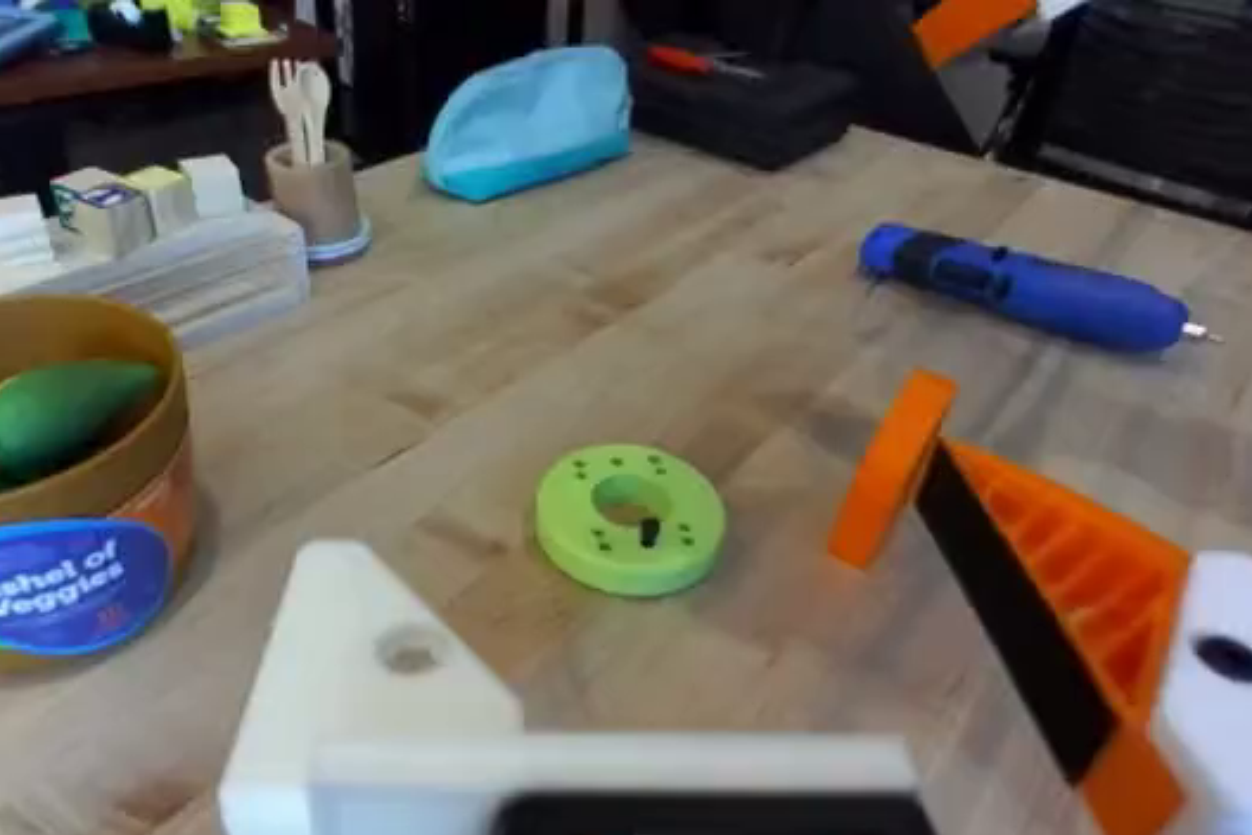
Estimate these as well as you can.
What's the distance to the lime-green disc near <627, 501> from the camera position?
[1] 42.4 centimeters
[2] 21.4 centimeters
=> [1]
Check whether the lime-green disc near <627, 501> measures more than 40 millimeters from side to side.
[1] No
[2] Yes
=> [2]
